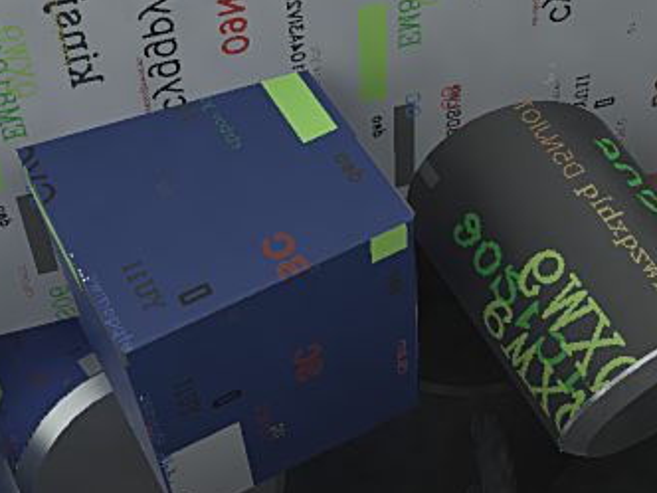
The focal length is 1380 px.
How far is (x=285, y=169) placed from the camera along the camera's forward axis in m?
0.280

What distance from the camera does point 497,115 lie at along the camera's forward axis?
322 mm

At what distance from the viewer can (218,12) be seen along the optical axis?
0.279 meters

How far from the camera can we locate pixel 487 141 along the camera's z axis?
12.60 inches

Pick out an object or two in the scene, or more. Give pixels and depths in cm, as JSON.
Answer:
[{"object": "box", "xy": [236, 280], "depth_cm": 26.5}]

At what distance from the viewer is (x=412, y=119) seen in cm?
31.7

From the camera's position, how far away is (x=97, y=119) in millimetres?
290

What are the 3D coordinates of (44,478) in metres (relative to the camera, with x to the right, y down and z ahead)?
(-0.070, 0.057, 0.337)

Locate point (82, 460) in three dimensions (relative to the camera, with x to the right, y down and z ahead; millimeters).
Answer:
(-61, 53, 340)

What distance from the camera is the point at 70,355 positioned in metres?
0.357

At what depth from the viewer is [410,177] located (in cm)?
33.1
